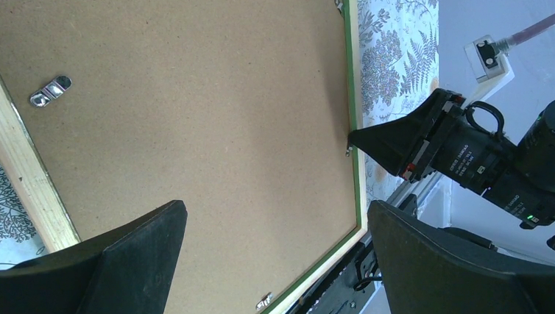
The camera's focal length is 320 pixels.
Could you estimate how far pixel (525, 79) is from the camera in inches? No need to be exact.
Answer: Roughly 22 inches.
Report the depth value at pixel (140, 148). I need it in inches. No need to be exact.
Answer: It's roughly 9 inches from the lens.
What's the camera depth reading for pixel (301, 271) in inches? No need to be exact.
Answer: Pixel (301, 271) sits about 15 inches away.
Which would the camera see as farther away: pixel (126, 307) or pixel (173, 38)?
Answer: Pixel (173, 38) sits farther back.
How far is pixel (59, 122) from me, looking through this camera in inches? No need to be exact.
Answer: Looks like 7 inches.
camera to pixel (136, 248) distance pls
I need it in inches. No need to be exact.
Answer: About 4 inches.
